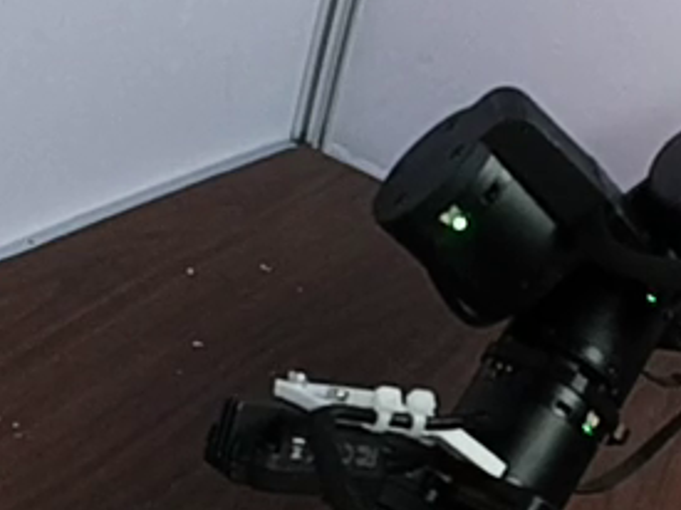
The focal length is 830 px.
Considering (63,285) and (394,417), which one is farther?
(63,285)

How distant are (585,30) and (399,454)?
21.98 inches

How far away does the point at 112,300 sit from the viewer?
566 millimetres

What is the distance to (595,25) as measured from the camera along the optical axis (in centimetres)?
71.2

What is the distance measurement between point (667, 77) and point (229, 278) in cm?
41.4

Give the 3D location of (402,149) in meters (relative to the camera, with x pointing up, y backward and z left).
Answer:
(0.110, -0.872, -0.064)

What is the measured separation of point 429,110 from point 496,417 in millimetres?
582

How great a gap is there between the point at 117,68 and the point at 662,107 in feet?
1.530

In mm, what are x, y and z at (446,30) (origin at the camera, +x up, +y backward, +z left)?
(221, -799, -99)

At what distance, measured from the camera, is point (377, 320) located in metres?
0.605

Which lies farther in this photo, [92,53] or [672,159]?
[92,53]

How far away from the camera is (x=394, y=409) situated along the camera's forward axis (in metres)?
0.251

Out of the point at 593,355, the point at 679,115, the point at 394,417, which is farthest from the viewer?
the point at 679,115

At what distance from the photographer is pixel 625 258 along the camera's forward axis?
28.5 centimetres

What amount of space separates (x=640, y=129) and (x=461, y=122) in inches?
18.97

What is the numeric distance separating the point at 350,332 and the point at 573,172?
32.6 centimetres

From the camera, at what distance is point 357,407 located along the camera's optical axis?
252 mm

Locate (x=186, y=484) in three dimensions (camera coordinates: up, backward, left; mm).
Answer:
(-121, -434, 85)

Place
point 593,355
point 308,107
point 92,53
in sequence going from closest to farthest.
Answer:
1. point 593,355
2. point 92,53
3. point 308,107

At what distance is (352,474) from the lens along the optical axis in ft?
0.832

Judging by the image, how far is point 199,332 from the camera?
553 millimetres

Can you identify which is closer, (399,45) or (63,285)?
(63,285)

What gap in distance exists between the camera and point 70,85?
610mm
